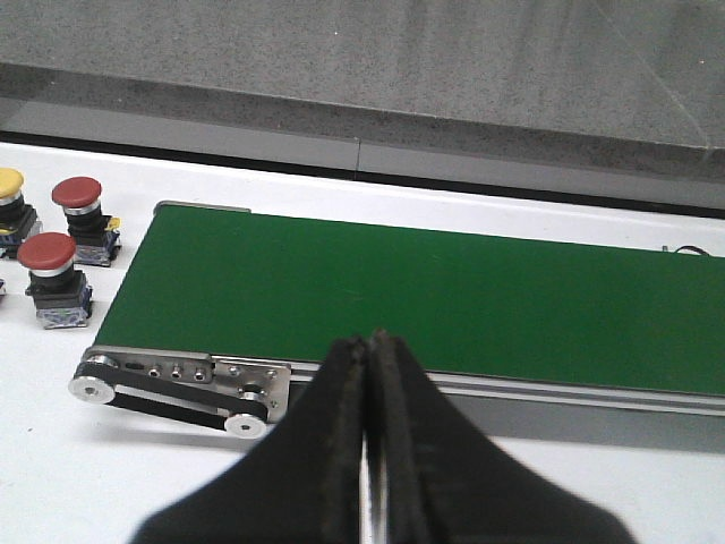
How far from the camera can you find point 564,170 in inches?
24.58

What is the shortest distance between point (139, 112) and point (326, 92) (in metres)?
0.202

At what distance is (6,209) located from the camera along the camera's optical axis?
1.526 feet

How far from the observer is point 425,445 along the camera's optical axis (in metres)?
0.072

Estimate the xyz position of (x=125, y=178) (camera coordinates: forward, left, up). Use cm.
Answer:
(59.9, 25.5, 7.3)

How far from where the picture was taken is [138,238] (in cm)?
53.4

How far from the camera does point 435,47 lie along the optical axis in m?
0.725

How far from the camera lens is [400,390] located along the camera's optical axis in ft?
0.294

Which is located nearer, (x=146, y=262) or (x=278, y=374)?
(x=278, y=374)

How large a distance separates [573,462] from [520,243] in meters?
0.177

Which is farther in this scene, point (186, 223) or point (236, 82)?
point (236, 82)

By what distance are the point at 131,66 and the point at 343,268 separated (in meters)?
0.342

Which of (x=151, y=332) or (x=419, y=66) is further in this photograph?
(x=419, y=66)

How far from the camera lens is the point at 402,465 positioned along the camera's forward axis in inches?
2.80

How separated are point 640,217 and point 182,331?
0.532 m

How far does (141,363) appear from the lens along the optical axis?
358 millimetres

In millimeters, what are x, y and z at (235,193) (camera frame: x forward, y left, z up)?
(602, 139, 58)

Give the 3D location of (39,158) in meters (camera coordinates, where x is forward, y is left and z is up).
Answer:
(0.609, 0.353, 0.097)

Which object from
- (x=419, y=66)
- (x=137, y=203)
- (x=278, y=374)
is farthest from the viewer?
(x=419, y=66)

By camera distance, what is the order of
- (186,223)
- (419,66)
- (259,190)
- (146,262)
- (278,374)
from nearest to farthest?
1. (278,374)
2. (146,262)
3. (186,223)
4. (259,190)
5. (419,66)

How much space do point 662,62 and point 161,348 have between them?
0.754 metres

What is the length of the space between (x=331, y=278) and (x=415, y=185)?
260mm

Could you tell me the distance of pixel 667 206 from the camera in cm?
65.6
